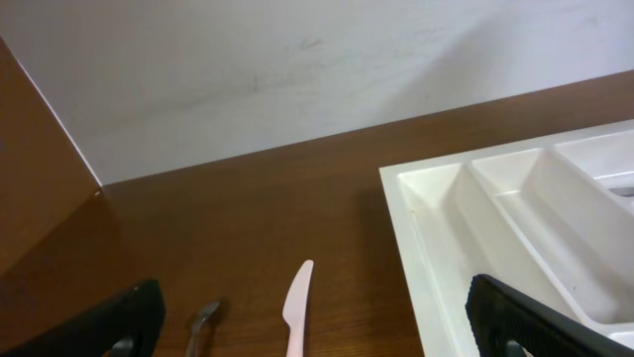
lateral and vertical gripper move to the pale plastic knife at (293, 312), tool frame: 0.022 m to the left; 0.164 m down.
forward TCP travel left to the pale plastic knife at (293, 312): 0.137 m.
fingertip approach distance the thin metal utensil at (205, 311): 0.150 m.
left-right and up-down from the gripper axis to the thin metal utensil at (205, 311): 0.108 m to the left; 0.179 m down.
